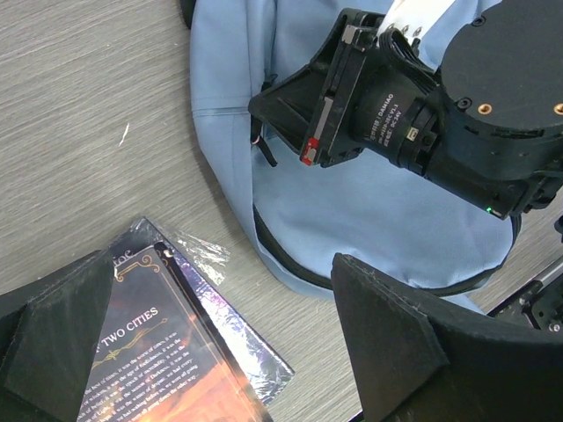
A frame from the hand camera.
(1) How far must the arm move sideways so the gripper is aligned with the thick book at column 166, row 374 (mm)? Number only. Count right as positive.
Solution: -46
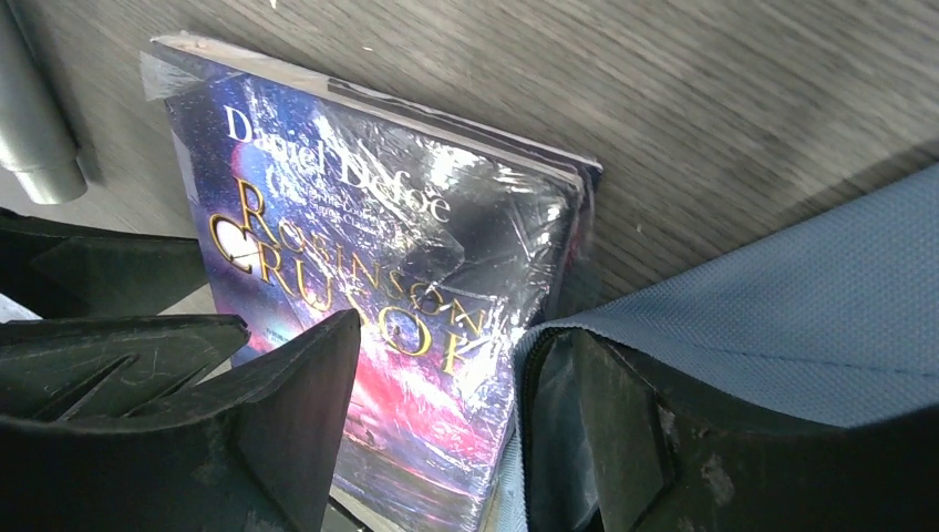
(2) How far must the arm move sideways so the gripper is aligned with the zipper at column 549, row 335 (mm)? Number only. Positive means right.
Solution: 26
